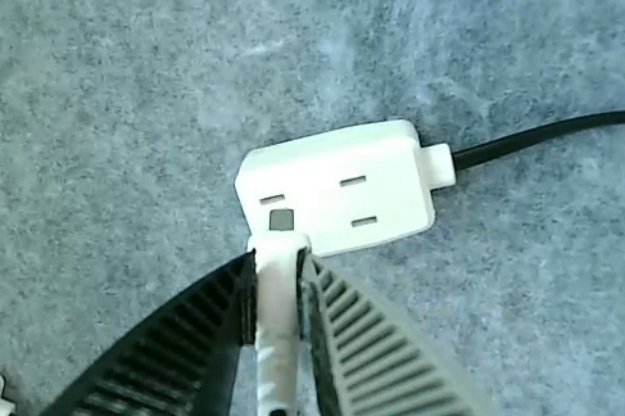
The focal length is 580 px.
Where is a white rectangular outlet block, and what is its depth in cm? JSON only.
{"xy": [336, 185], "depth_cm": 15.0}
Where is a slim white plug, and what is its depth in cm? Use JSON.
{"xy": [275, 342], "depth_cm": 13.0}
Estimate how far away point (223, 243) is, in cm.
18.7
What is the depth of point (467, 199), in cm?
16.7
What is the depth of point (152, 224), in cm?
18.9
